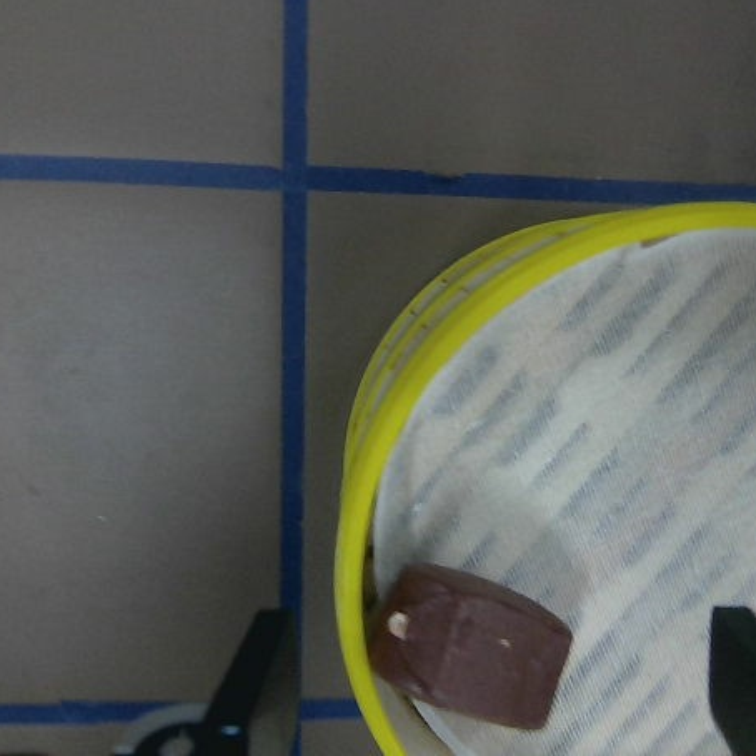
### Quick one: in the hand's frame, is the bun up or down from the tool line, and how far?
[A] up: 3 cm
[B] down: 3 cm
B

### What is the depth gap between the gripper fingertips and the bun, along the approach direction only?
[A] 3 cm
[B] 6 cm
B

